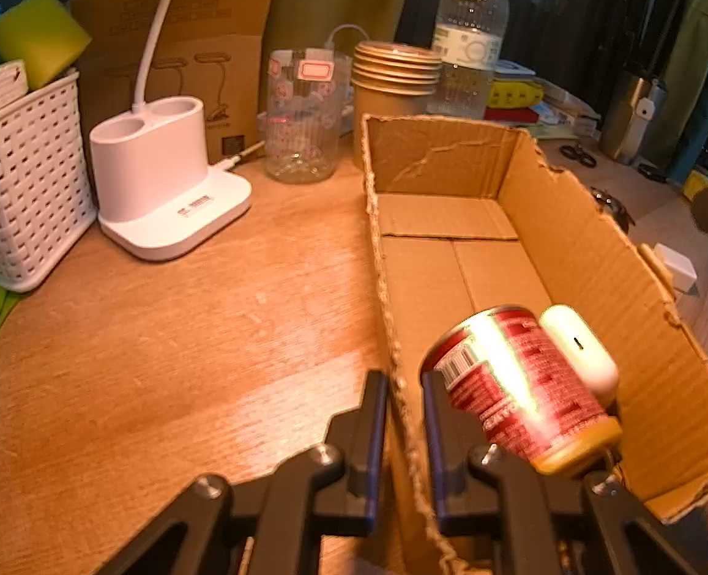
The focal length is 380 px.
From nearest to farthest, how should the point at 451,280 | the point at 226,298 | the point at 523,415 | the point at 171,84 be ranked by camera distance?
the point at 523,415 < the point at 226,298 < the point at 451,280 < the point at 171,84

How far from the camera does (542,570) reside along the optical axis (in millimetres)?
43

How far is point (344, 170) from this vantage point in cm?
32.1

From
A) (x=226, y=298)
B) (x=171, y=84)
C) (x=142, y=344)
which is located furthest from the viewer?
(x=171, y=84)

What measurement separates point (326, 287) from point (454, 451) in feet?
0.480

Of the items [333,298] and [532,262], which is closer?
[333,298]

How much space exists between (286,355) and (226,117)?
0.224 metres

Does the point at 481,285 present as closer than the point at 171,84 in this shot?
Yes

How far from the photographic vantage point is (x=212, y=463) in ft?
0.442

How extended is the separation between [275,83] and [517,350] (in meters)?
0.246

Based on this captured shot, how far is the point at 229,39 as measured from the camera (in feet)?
0.784

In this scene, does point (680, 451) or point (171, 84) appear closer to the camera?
point (680, 451)

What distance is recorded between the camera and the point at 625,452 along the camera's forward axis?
134 millimetres

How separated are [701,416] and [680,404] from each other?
13 millimetres

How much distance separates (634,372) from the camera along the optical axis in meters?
0.138

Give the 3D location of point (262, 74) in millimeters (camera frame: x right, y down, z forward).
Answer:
(-95, -207, 320)

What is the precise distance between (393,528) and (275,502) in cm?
8.3

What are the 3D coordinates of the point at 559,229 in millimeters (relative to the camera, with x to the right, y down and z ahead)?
(127, -37, 206)

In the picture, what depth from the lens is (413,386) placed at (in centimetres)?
16.9

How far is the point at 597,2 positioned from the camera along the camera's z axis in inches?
27.32

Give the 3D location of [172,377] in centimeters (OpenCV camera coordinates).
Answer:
(-8.7, 4.2, 16.1)

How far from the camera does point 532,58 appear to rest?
2.337ft

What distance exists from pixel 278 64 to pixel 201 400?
0.762 feet
